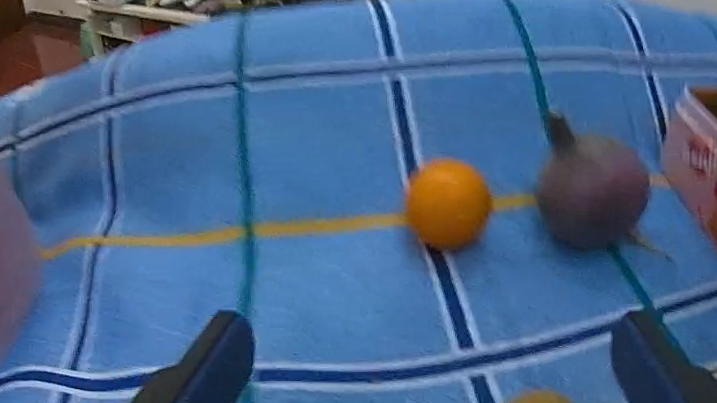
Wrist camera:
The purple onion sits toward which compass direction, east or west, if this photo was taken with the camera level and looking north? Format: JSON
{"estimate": "east"}
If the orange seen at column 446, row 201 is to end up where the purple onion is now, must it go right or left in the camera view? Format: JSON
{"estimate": "right"}
